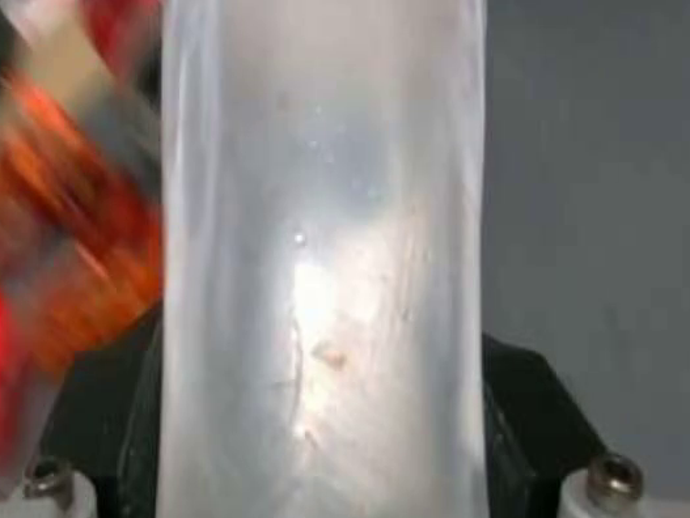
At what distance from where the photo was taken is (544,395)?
4.18 inches

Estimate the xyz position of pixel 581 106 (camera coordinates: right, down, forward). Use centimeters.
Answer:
(6.8, -3.3, 20.2)

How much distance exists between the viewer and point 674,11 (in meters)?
0.20

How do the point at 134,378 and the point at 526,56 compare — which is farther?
the point at 526,56

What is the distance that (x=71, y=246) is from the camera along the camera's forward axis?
0.969ft

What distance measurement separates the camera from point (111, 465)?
0.09 m

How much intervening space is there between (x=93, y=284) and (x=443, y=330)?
200 mm

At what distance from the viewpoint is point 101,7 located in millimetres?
352

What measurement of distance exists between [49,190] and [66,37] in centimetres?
25.1

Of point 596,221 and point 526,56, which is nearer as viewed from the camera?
point 596,221

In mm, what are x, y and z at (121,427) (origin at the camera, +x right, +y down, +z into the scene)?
(-34, 19, 91)

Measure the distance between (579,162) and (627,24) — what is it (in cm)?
4.1

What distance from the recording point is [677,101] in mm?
187

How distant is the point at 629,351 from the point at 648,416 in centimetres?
1.4

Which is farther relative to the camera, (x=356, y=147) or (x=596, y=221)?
(x=596, y=221)

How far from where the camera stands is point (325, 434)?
0.304 ft

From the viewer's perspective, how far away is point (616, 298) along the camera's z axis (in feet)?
0.55

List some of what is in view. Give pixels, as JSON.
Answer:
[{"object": "cup", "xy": [321, 281]}]
